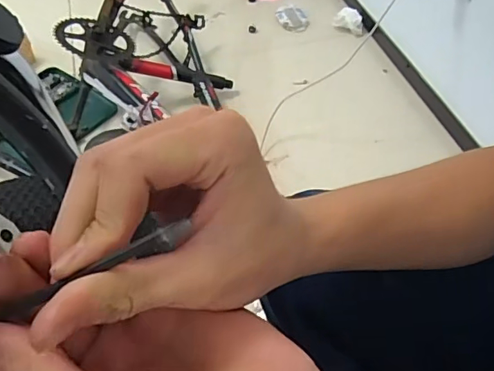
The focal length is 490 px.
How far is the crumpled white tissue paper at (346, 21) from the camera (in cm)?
139.5
